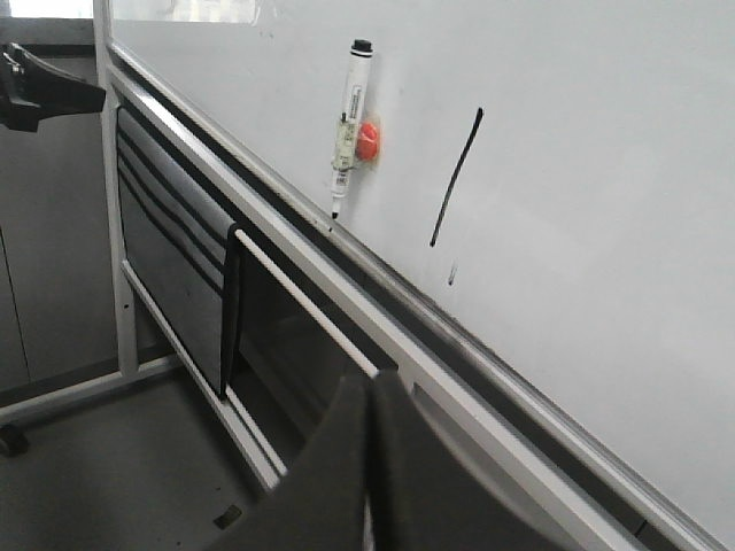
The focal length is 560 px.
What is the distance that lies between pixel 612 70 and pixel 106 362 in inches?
49.42

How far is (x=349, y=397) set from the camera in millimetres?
98

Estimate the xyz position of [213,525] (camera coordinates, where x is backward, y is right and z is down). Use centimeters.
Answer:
(-112.3, -31.5, 51.9)

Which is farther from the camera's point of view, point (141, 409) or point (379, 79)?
point (141, 409)

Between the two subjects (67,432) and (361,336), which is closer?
(361,336)

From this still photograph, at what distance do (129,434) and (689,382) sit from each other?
4.099ft

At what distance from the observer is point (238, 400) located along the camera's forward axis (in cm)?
78.1

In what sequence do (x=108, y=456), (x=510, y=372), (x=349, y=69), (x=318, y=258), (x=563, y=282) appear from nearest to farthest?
1. (x=563, y=282)
2. (x=510, y=372)
3. (x=349, y=69)
4. (x=318, y=258)
5. (x=108, y=456)

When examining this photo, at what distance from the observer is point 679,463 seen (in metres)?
0.288

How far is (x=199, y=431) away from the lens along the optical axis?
130.2cm

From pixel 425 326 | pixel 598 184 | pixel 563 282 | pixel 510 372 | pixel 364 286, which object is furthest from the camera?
pixel 364 286

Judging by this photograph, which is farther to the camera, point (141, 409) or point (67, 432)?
point (141, 409)

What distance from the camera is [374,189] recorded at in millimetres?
431

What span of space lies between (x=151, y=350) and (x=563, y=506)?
115.4 cm

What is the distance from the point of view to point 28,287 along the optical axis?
1046 millimetres

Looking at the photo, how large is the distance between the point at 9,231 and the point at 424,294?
858 millimetres

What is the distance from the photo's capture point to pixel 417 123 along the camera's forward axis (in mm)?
379

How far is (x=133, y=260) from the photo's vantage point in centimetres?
101.4

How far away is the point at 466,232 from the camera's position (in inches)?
14.36

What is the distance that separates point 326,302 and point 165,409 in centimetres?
96.6

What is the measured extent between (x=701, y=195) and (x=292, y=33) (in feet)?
1.140

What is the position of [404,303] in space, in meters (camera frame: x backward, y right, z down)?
(-0.427, 0.025, 0.031)

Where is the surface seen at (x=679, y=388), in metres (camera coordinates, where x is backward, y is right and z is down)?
(-0.279, 0.151, 0.062)
